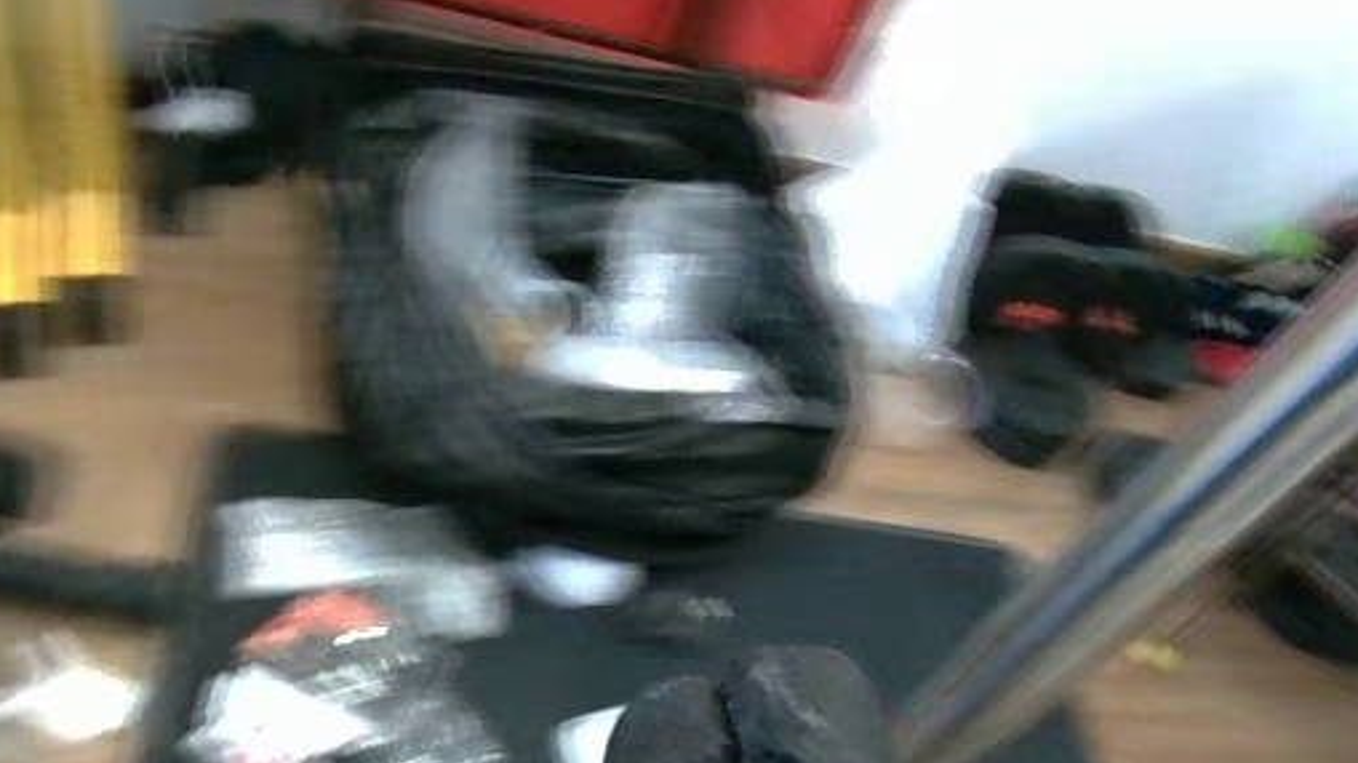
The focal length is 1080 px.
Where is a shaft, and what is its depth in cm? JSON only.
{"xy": [1217, 454], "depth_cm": 17.0}
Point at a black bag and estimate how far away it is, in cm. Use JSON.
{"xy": [601, 318], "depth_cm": 100.5}
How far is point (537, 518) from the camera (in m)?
0.907
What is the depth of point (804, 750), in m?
0.077
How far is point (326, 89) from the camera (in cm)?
94.5
